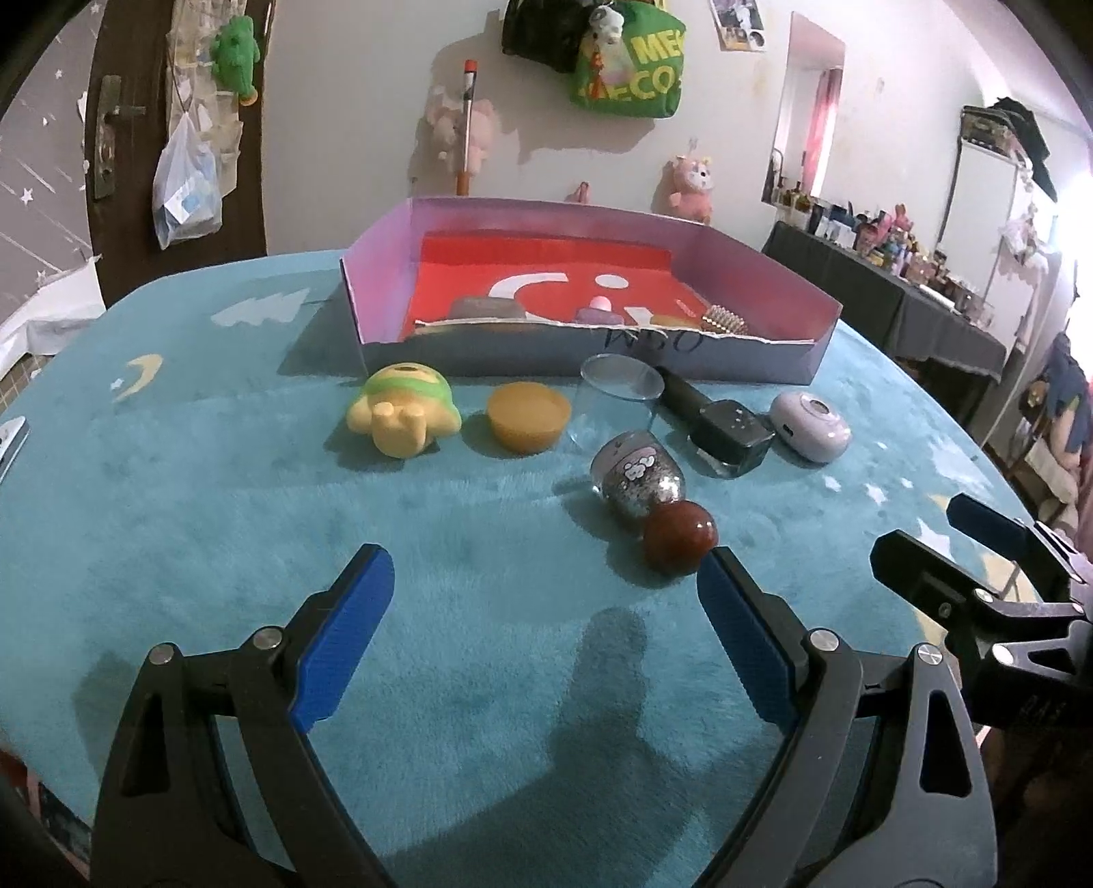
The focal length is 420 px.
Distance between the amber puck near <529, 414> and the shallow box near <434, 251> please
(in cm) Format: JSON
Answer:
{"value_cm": 26.2}
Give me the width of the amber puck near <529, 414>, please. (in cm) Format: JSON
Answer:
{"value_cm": 3.6}
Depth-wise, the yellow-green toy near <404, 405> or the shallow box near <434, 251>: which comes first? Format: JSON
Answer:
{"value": "yellow-green toy"}
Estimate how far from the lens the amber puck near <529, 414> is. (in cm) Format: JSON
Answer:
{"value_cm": 18.1}
